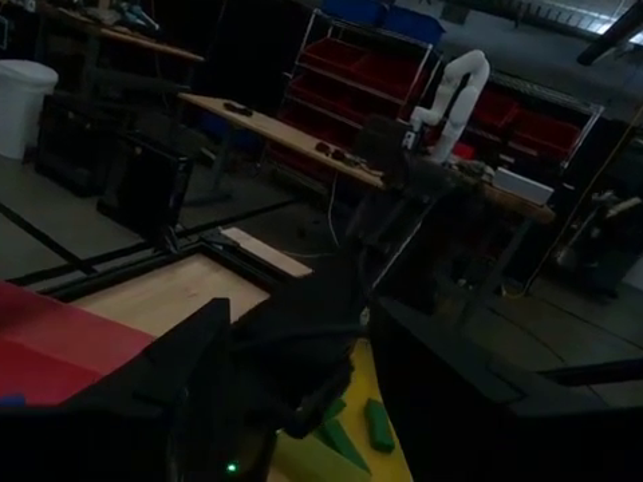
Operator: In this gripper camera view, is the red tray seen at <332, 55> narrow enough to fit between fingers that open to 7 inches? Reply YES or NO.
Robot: NO.
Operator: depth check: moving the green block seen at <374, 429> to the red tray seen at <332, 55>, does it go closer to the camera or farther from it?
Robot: farther
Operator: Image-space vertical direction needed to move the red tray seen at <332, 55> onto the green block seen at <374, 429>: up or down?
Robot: down
